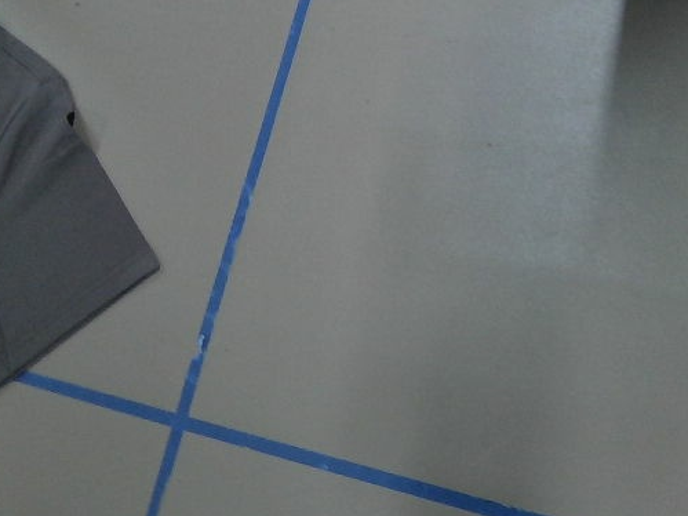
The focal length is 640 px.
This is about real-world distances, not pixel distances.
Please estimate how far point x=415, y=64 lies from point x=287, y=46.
0.108 m
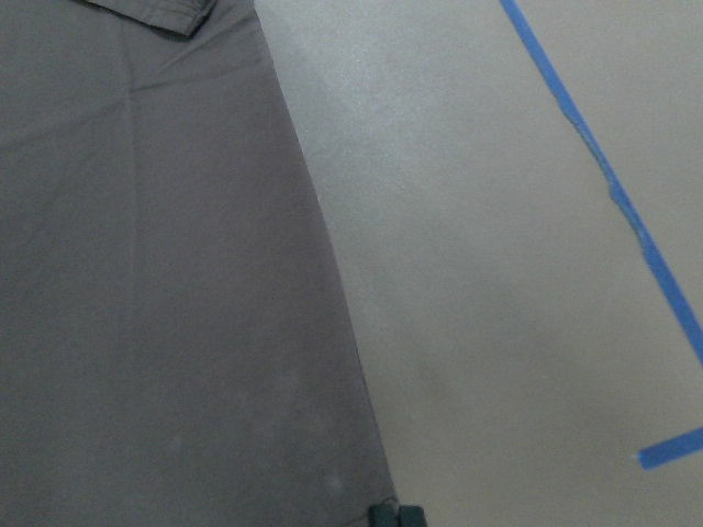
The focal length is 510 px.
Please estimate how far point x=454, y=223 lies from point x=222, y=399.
0.174 m
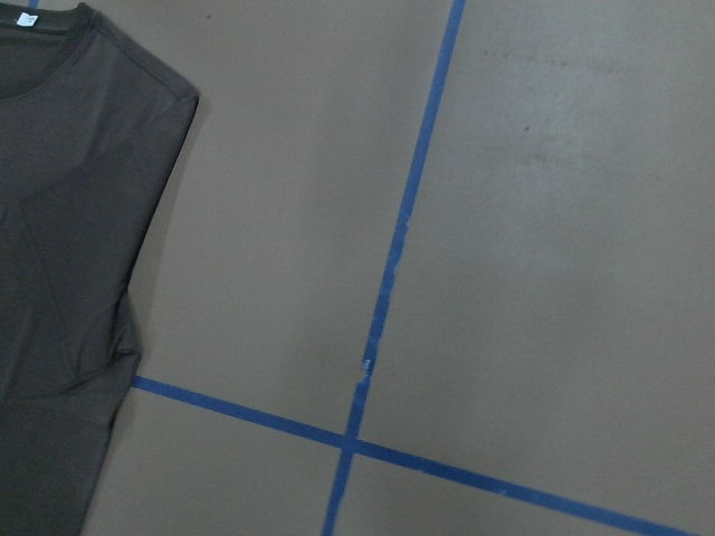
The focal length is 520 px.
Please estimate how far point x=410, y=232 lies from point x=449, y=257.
0.036 m
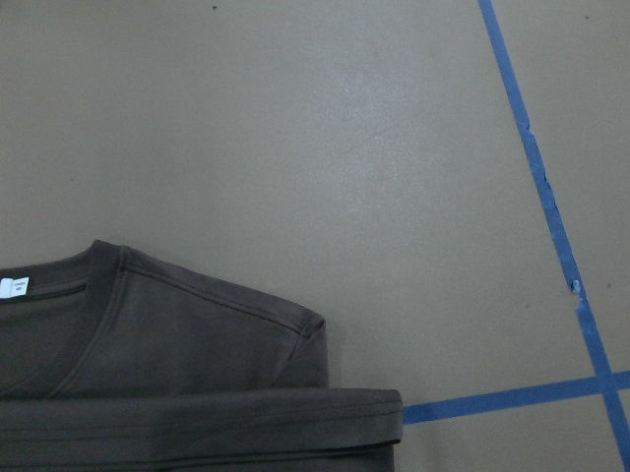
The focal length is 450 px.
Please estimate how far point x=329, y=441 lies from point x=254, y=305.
0.092 m
